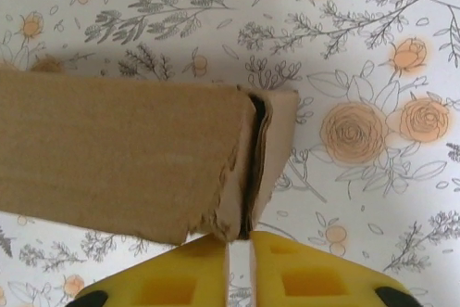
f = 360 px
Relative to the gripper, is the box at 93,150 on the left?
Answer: yes
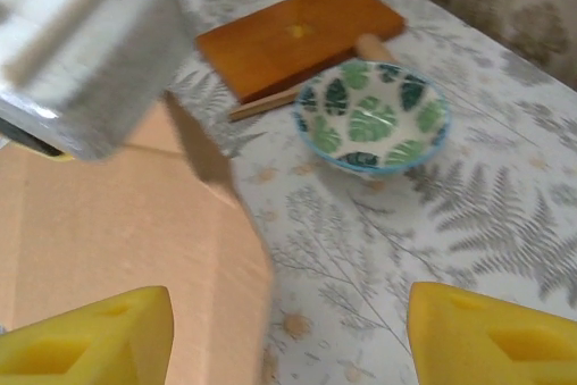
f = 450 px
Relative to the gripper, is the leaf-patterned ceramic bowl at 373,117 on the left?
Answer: no
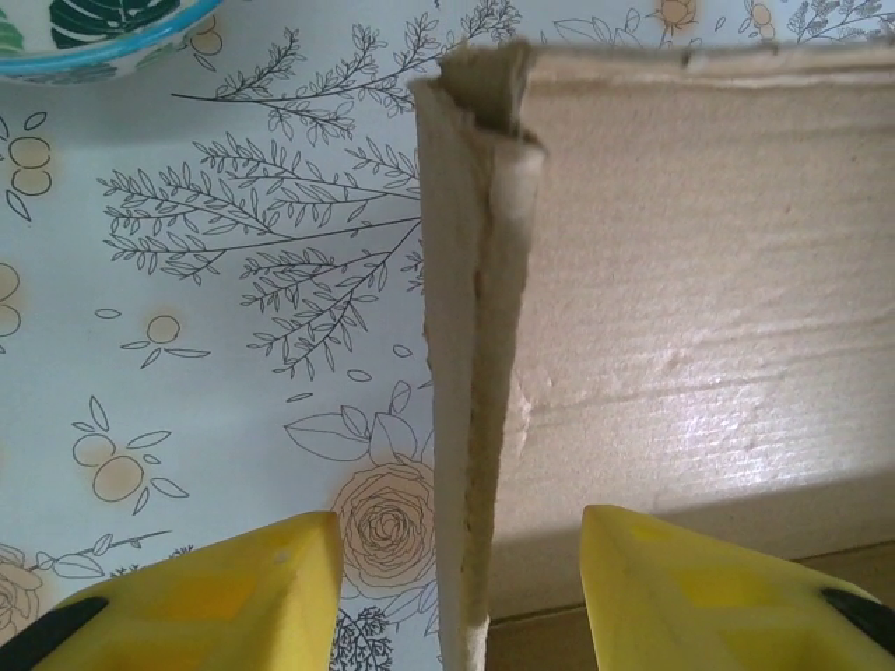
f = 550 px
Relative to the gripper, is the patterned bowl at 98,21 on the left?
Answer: yes
